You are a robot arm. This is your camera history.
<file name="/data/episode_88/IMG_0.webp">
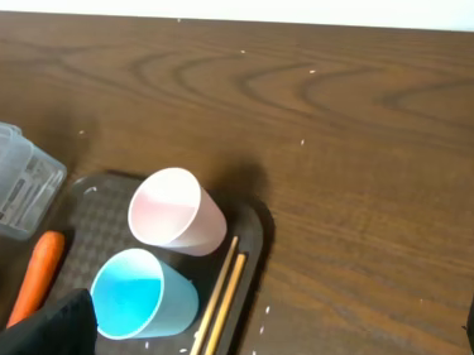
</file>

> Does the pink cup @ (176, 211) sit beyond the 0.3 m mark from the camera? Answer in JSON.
{"value": true}
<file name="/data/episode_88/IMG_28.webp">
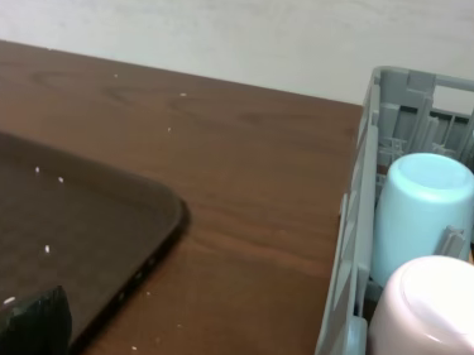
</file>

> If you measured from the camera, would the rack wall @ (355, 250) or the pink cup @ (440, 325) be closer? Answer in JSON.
{"value": "pink cup"}
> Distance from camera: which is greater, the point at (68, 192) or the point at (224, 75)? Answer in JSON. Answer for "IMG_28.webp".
{"value": "point at (224, 75)"}
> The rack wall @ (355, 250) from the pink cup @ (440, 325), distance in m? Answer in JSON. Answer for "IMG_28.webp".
{"value_m": 0.052}
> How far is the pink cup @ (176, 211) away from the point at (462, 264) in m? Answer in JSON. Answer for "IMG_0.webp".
{"value_m": 0.275}
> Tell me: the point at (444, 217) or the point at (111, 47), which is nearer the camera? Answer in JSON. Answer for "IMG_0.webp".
{"value": "point at (444, 217)"}
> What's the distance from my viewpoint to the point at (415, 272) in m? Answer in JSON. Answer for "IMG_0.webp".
{"value_m": 0.356}
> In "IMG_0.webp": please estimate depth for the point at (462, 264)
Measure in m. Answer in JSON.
{"value_m": 0.341}
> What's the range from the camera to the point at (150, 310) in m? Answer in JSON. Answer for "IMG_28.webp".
{"value_m": 0.292}
